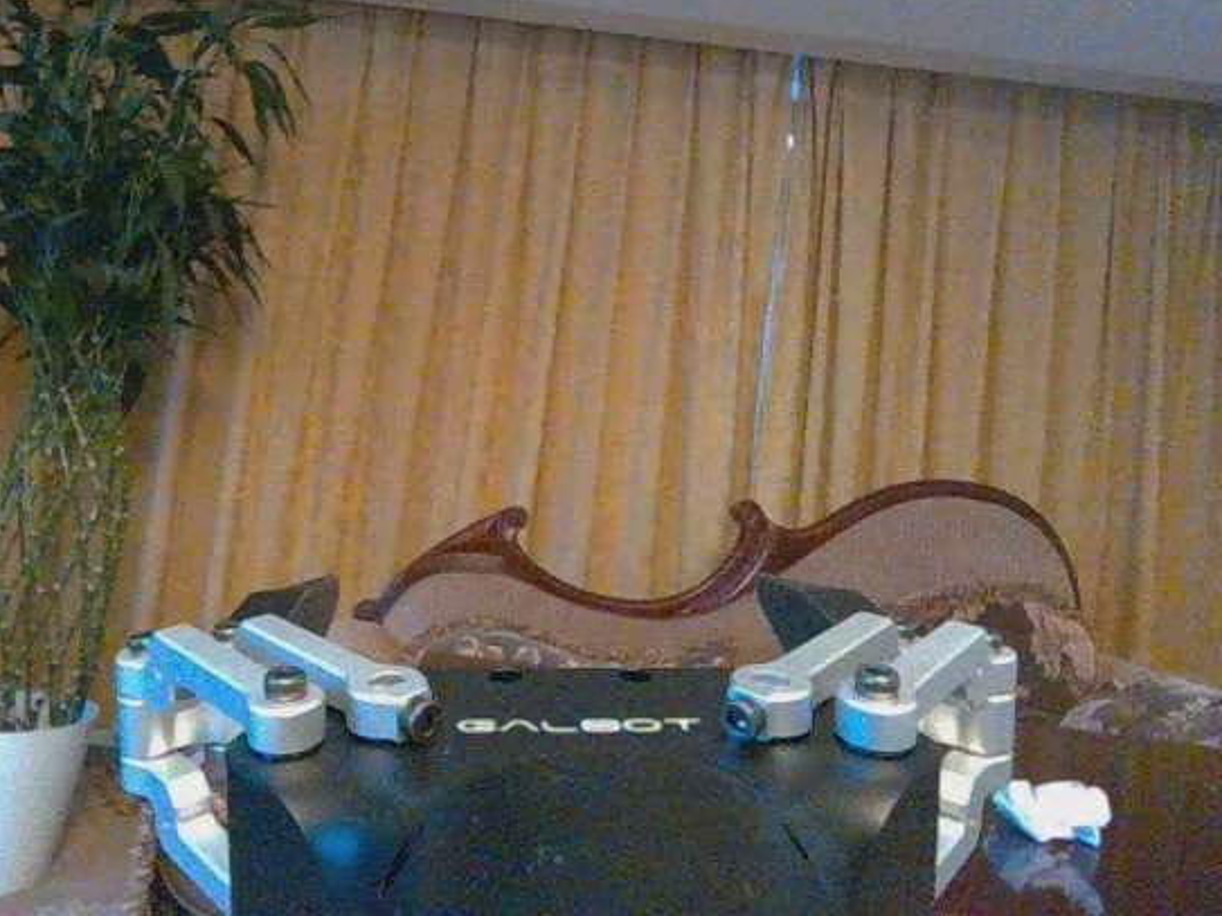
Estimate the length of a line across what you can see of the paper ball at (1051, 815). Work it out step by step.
Physical span ≈ 4.0 cm
Opposite edges: (1049, 843), (1054, 781)
Apparent span = sqrt((1054 - 1049)^2 + (843 - 781)^2) = 62 px
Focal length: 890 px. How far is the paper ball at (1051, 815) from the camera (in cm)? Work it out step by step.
Depth = focal length * physical span / apparent span = 890 * 4.0 / 62 = 57.4 cm
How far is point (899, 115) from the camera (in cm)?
271.9
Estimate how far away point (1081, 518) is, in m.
2.638
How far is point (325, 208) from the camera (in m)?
2.651
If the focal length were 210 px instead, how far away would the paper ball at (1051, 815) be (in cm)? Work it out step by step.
Depth = focal length * physical span / apparent span = 210 * 4.0 / 62 = 13.5 cm
